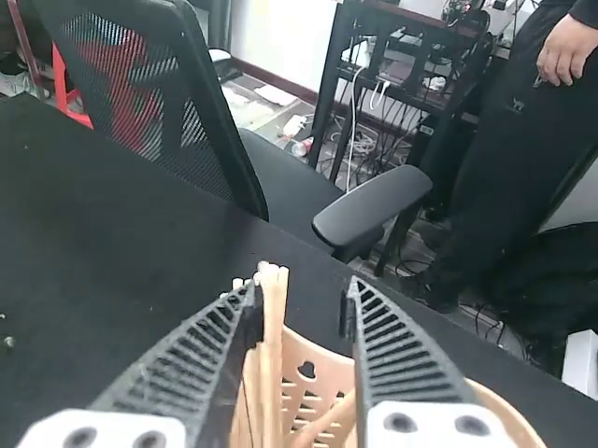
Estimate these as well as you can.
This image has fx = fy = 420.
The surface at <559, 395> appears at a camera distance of 36.2 cm.
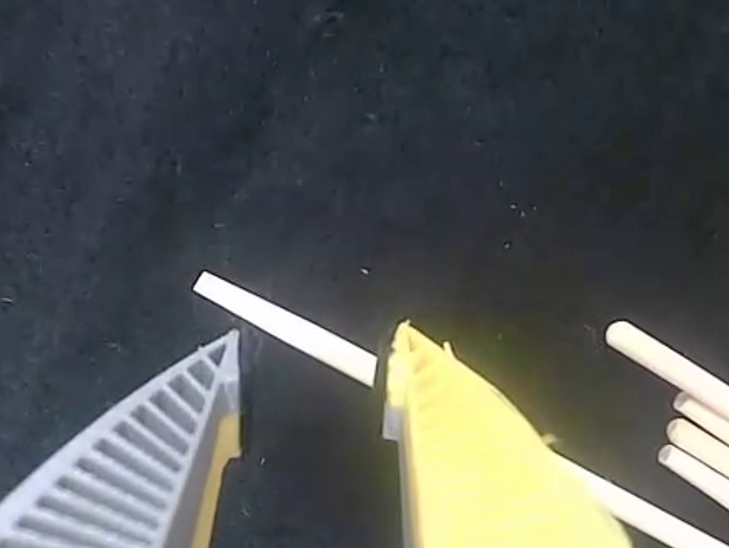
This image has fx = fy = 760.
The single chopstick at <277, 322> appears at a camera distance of 15.2 cm.
